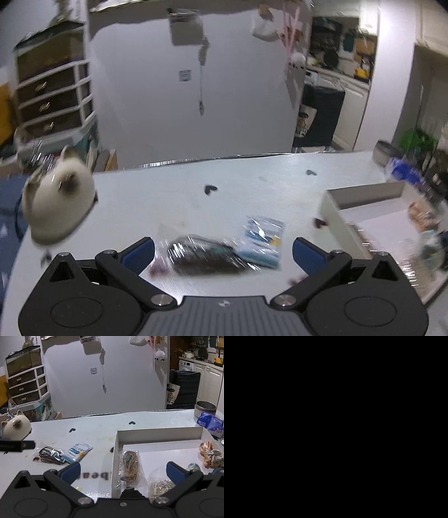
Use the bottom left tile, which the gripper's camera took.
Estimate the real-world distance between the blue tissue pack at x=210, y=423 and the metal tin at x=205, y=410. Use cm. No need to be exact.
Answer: roughly 10cm
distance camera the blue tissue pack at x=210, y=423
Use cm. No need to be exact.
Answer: roughly 42cm
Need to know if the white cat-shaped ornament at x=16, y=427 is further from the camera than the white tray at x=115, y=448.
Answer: yes
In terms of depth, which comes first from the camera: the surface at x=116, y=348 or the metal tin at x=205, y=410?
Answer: the metal tin at x=205, y=410
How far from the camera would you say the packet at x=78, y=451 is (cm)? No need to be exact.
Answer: roughly 43cm
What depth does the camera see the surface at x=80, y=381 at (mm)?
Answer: roughly 1164mm
